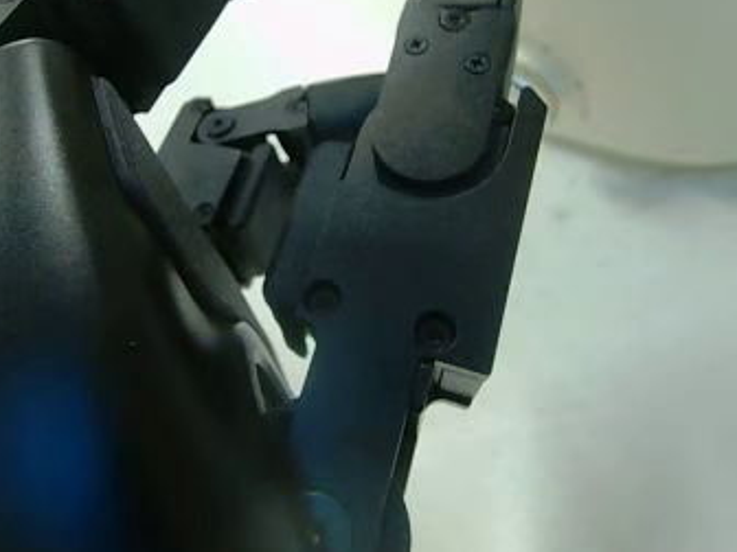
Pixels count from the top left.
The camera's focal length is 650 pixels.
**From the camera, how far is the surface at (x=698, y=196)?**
0.20 meters.

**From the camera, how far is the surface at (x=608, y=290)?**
0.20 meters.

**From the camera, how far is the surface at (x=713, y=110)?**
0.19 meters.

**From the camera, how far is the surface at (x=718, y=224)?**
0.20 meters.

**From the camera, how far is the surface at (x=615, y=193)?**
0.22 meters.

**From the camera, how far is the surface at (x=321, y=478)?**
0.07 meters.

